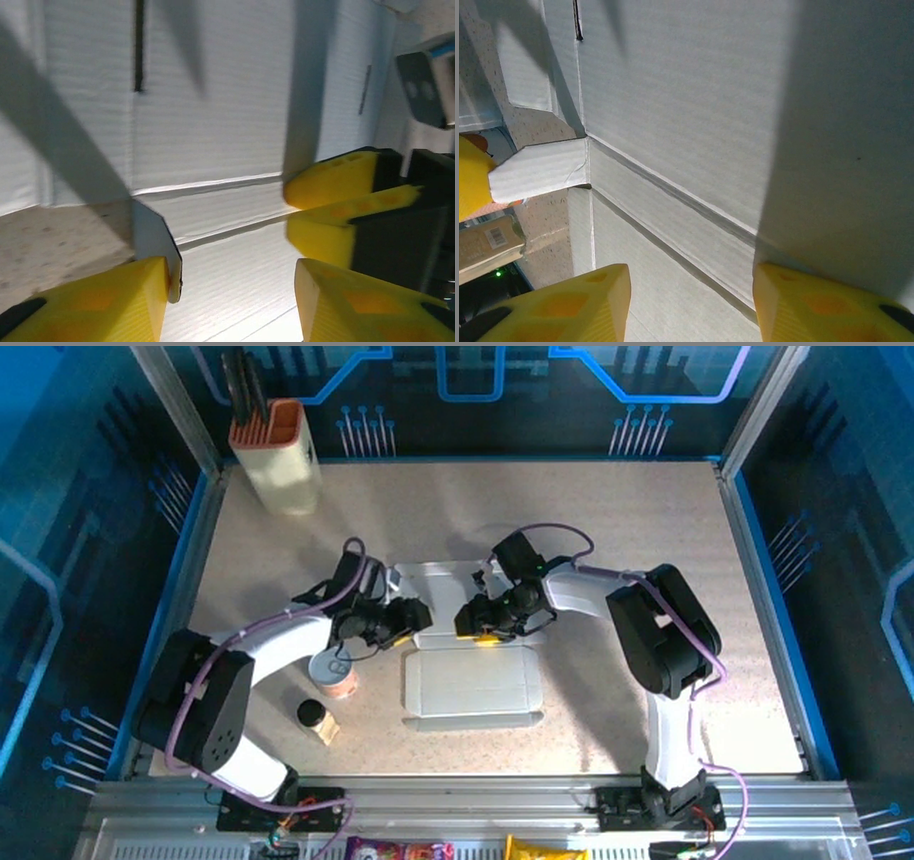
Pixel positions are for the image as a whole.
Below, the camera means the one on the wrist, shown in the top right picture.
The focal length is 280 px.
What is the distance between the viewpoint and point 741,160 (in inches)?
3.41

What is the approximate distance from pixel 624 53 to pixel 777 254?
92mm

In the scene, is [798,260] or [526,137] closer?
[798,260]

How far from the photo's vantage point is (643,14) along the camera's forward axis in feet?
0.32

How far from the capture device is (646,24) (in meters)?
0.10

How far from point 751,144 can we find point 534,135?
174 millimetres

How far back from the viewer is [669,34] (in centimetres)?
9.2

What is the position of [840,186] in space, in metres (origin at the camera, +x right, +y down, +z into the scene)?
(0.038, 0.003, 0.069)

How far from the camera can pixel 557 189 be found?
5.70 inches

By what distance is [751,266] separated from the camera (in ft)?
0.31

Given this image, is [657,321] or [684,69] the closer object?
[684,69]

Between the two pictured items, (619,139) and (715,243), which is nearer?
(715,243)

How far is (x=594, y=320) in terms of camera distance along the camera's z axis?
0.06 metres

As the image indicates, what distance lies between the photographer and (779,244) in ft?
0.28

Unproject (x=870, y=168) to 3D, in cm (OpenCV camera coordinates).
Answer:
(4.2, -0.1, 6.3)

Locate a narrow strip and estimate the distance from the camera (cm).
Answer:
(672,214), 11.7 cm

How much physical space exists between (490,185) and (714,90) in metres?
0.11

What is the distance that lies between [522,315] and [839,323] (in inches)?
2.67
